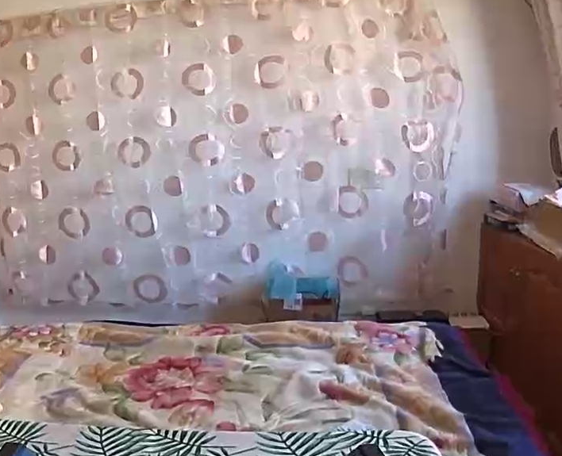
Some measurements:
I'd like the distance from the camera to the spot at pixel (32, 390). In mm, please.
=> 1031 mm.
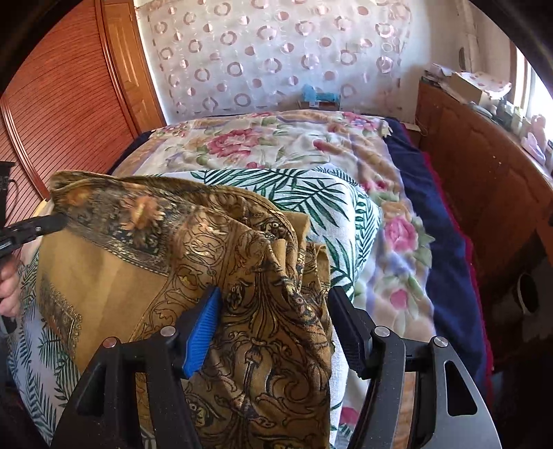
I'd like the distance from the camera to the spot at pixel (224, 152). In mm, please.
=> 833 mm.
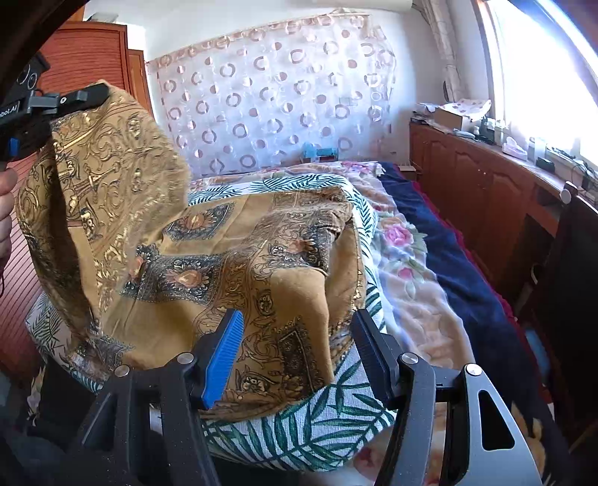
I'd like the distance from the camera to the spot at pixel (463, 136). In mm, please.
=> 1055 mm.
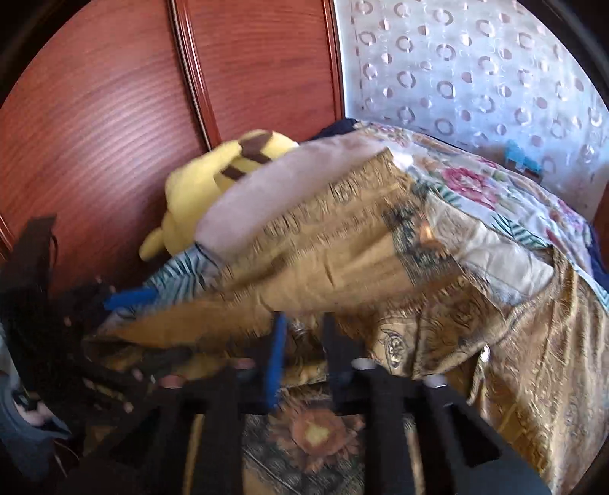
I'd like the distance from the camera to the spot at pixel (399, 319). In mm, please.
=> 133 mm.
